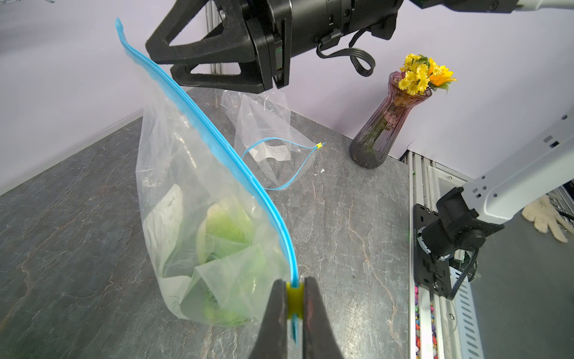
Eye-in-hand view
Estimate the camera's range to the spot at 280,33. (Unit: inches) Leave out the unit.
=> 5.5
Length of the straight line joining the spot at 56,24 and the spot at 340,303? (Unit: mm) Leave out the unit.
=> 677
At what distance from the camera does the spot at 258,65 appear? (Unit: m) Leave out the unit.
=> 0.153
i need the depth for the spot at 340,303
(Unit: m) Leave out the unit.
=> 0.343
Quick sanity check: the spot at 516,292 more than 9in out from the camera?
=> Yes.
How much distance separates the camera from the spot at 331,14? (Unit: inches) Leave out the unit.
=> 5.8
